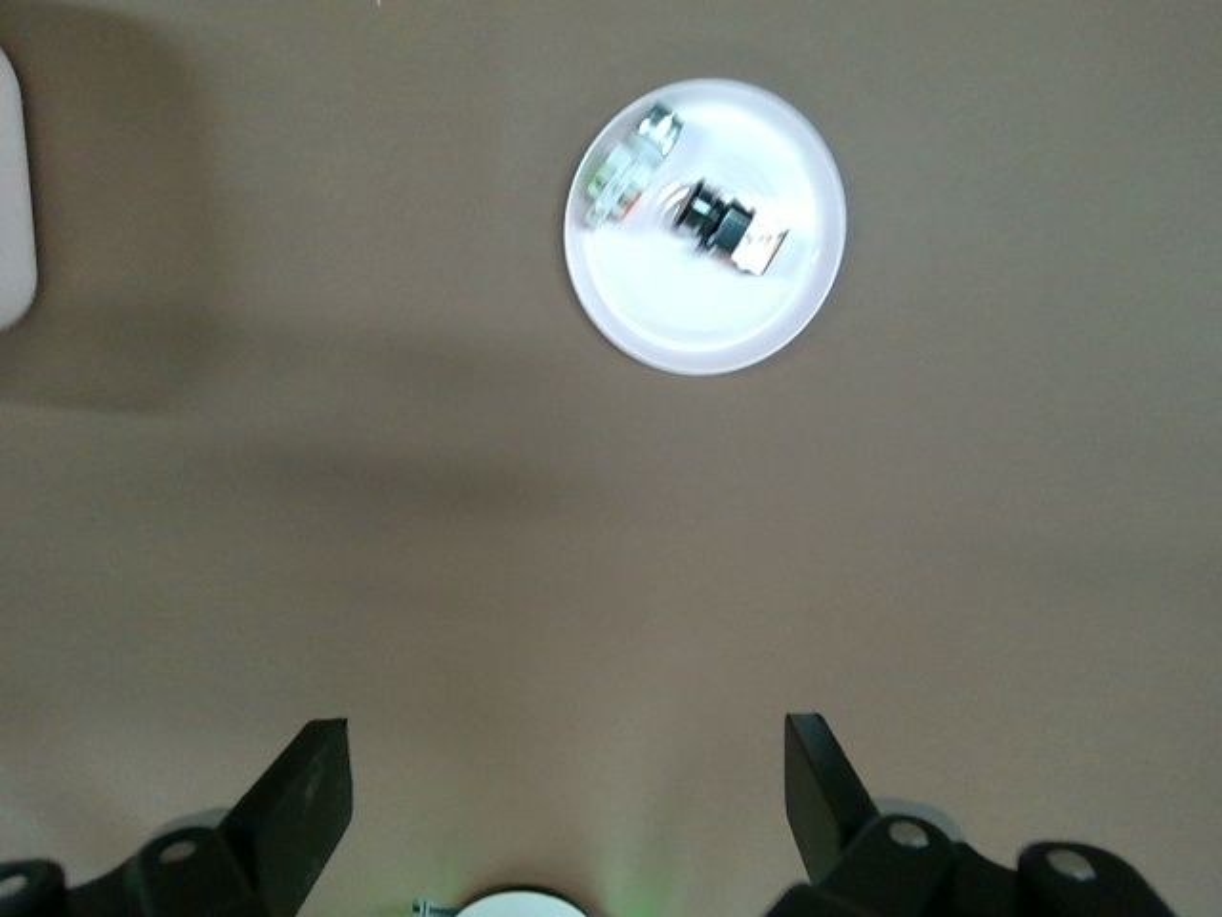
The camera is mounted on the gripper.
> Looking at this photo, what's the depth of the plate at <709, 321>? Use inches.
20.2 inches
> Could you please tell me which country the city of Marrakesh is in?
Marrakesh is in Morocco.
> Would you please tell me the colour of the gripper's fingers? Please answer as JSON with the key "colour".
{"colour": "black"}
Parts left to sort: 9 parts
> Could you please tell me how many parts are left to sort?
There are 9 parts left to sort.
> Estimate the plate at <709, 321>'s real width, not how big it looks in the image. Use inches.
7.4 inches
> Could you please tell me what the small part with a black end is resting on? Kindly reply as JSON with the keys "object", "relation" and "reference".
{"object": "small part with a black end", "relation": "on", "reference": "round dish"}
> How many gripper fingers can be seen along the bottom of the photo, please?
There are two gripper fingers visible.
